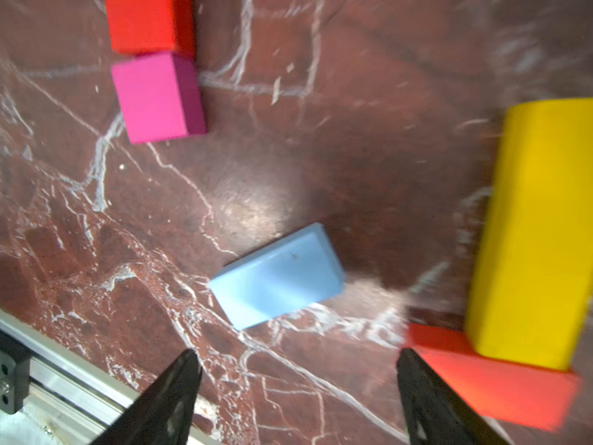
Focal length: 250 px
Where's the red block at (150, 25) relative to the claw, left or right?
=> Left, judging by the image.
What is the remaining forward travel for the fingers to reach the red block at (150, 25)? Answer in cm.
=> Estimated 5.3 centimeters.
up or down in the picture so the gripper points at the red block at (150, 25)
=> I'd say up.
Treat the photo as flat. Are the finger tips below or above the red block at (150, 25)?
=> In the photo, the finger tips are below the red block at (150, 25).
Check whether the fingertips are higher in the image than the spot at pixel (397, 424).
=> Yes.
